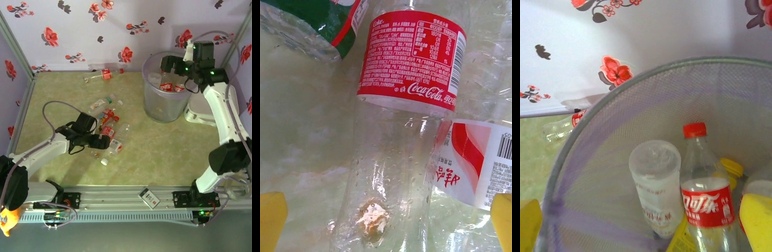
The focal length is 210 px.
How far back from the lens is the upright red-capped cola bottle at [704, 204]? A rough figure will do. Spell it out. twenty-five centimetres
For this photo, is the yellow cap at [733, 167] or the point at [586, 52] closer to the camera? the yellow cap at [733, 167]
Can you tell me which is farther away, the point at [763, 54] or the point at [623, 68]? the point at [623, 68]
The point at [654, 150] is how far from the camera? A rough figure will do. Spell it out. twenty-eight centimetres
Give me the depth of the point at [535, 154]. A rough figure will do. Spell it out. sixty-one centimetres
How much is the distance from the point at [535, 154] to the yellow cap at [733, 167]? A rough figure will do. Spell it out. fifty-five centimetres
